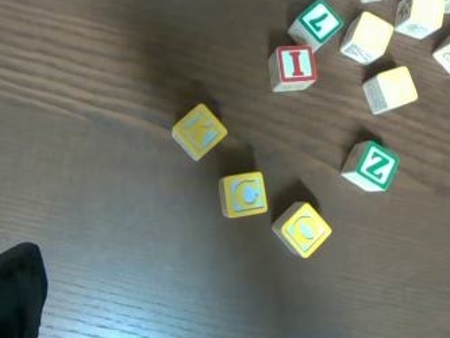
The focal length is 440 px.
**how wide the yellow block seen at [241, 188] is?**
1.3 in.

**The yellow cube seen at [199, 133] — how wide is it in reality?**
1.3 in.

